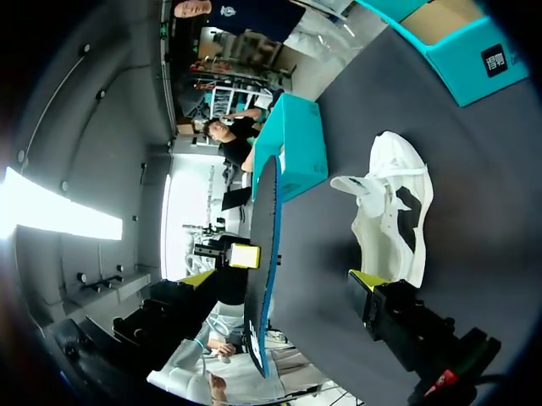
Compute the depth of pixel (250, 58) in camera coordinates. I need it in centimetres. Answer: around 365.3 cm
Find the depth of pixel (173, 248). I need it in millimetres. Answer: around 3989 mm
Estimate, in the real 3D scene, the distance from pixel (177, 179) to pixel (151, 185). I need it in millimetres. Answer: around 840 mm
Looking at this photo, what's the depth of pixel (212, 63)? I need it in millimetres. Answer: around 2244 mm
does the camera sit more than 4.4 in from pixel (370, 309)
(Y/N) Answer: N
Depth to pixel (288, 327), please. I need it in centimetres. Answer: around 67.7 cm
